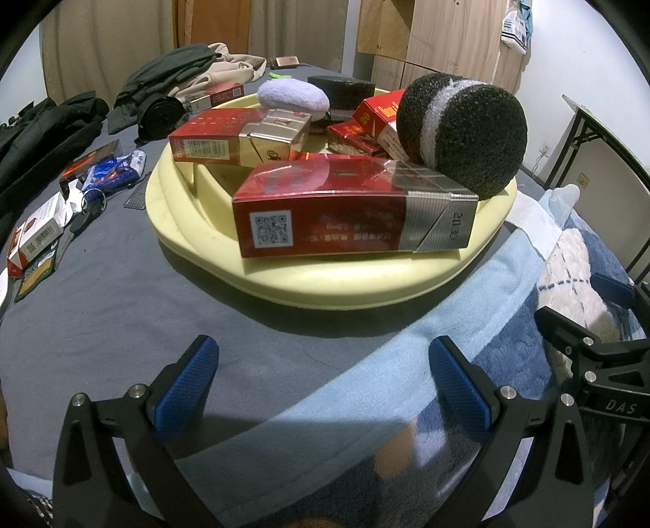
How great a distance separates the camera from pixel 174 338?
10.3cm

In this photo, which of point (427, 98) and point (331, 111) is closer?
point (427, 98)

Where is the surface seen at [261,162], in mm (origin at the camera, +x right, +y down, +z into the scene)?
(-36, -61, 133)

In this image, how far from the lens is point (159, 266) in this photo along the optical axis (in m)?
0.13

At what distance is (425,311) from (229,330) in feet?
0.31

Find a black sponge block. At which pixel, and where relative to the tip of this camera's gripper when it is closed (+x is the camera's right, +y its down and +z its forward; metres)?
[341, 87], offset (0.016, -0.193, 0.048)

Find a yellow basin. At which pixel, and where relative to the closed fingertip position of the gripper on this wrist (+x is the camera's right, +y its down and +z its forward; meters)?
[337,284], offset (0.005, -0.029, -0.043)

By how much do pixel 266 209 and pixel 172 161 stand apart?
0.371 feet

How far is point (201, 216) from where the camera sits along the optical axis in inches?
4.13

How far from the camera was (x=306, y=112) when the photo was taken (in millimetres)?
163

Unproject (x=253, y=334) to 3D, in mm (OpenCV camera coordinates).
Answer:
(-32, 30, 108)

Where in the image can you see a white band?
(432,123)

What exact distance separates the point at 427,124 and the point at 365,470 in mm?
158

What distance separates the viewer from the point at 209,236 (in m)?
0.10

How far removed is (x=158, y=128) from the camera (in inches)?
9.21

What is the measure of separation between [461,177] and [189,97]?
40.4 cm

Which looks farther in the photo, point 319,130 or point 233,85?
point 233,85

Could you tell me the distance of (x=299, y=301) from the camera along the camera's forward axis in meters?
0.09

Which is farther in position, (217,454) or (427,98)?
(427,98)

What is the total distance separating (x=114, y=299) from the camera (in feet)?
0.36
